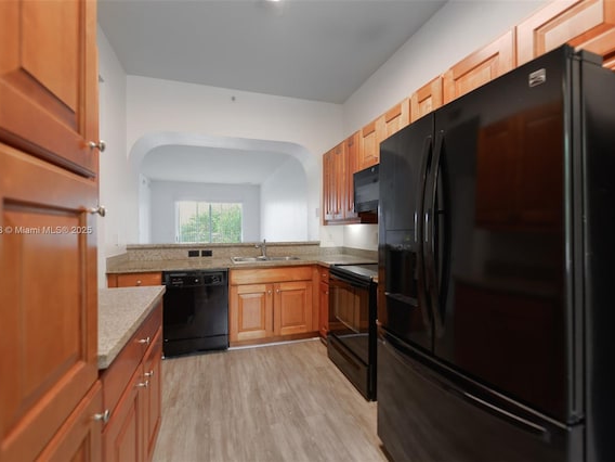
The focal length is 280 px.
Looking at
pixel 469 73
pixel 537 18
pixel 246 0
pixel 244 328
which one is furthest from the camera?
pixel 244 328

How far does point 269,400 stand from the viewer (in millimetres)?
2043

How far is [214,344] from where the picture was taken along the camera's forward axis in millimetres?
2809

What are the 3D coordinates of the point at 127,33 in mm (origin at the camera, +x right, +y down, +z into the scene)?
(-1525, -1667, 2288)

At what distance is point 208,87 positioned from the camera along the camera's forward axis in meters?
3.14

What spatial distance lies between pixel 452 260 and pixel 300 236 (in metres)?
4.34

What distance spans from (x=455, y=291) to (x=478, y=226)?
0.86 ft

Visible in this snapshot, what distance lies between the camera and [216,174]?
702 centimetres

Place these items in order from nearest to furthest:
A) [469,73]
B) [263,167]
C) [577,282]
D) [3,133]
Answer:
[3,133] < [577,282] < [469,73] < [263,167]

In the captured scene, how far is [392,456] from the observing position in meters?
1.44

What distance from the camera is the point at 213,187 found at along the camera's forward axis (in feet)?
26.8

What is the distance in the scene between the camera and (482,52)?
146 cm

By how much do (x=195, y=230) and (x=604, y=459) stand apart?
8.34 metres

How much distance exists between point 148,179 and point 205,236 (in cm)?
215

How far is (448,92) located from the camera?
1652 millimetres

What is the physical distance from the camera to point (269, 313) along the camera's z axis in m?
3.00

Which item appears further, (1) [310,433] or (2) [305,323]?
(2) [305,323]

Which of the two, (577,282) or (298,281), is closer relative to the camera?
(577,282)

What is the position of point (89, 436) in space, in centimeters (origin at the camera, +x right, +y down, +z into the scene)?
(-57, 53, 70)

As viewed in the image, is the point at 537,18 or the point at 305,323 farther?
the point at 305,323

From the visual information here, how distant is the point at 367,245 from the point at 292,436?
2.06 meters

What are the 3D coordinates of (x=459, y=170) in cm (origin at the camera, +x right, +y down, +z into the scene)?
(58, -23, 107)

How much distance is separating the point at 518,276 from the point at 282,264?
7.75 feet
